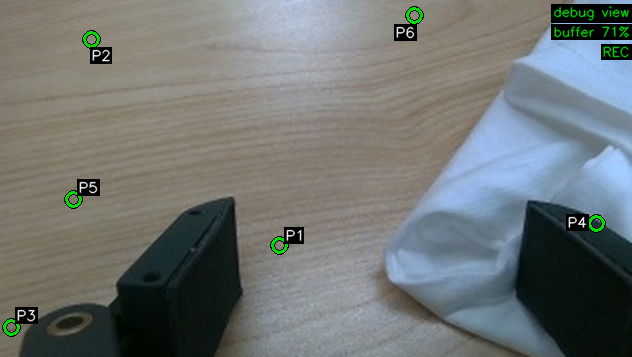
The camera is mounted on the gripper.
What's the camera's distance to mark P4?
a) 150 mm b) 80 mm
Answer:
b)
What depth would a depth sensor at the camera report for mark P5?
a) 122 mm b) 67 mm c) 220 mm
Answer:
a)
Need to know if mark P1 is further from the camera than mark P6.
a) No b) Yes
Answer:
a)
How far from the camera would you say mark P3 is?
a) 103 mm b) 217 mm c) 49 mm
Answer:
a)
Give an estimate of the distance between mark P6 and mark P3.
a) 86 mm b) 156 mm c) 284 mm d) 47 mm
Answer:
b)
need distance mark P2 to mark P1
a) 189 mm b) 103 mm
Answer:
b)
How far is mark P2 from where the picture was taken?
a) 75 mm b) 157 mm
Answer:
b)
